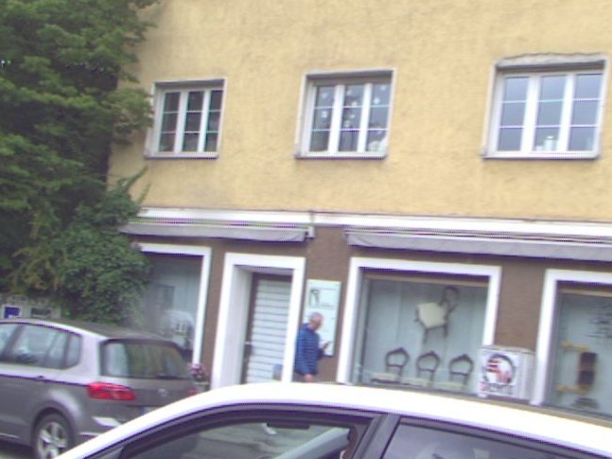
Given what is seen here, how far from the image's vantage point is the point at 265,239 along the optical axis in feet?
54.3

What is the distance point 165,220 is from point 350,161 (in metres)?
4.08

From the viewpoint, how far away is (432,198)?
15.1 m

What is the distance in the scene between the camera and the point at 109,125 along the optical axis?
1835 centimetres

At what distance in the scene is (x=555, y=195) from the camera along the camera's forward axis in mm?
13998

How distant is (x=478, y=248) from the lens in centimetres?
1431

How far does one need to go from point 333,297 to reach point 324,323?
1.47ft

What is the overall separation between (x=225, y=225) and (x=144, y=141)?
2796 mm

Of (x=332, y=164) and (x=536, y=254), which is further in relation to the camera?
(x=332, y=164)

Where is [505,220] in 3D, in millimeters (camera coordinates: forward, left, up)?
(14267, -3057, 118)

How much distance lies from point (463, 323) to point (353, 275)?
6.51ft

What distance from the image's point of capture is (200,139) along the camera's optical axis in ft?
59.6

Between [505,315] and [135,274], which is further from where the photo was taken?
[135,274]

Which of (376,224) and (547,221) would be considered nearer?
(547,221)

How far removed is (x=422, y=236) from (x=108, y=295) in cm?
648

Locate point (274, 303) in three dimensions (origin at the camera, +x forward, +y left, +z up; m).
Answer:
(17.17, 0.57, -1.31)

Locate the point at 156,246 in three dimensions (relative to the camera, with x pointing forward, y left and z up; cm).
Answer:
(1814, 284, -34)

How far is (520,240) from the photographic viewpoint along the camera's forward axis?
14.0 meters

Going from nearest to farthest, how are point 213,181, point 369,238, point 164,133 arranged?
point 369,238
point 213,181
point 164,133

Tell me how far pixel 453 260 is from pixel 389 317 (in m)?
1.81

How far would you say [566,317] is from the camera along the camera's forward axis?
14.2m

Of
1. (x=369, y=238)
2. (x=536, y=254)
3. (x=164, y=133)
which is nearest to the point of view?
(x=536, y=254)

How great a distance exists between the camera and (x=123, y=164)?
62.3 feet
